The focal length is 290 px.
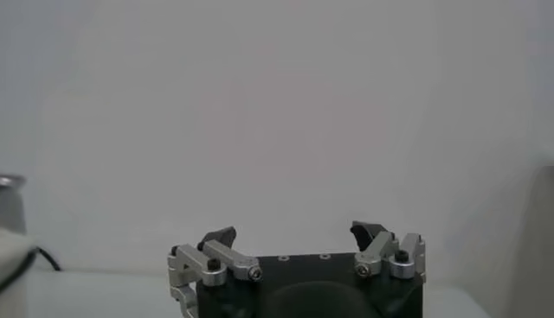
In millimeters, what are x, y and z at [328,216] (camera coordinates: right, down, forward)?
(82, 87, 478)

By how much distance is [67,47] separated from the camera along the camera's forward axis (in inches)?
18.73

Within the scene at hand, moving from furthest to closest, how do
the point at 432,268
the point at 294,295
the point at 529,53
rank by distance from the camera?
the point at 432,268, the point at 529,53, the point at 294,295

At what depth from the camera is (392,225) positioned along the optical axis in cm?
46.9

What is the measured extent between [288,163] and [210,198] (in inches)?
5.87

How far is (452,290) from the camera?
454mm

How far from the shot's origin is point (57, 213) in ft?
1.74

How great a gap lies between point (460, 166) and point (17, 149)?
30.11 inches

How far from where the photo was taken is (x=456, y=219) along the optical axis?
0.46 metres

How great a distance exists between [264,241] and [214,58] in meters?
0.32

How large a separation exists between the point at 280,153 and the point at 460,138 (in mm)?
279

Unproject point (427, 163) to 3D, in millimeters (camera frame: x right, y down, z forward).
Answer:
(232, -1, 446)

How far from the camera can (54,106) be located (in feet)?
1.62

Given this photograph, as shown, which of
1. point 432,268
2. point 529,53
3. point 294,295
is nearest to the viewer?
point 294,295

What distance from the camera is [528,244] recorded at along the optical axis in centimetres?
44.3

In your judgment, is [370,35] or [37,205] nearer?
[370,35]

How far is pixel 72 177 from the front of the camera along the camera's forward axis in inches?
20.28

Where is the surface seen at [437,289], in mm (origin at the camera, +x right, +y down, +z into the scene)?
(257, 203, 459)

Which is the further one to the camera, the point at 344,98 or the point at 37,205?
the point at 37,205

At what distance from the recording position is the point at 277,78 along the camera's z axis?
44.5 centimetres

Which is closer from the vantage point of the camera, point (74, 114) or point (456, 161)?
point (456, 161)

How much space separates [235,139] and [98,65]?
0.26 m

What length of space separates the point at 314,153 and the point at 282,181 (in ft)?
0.23
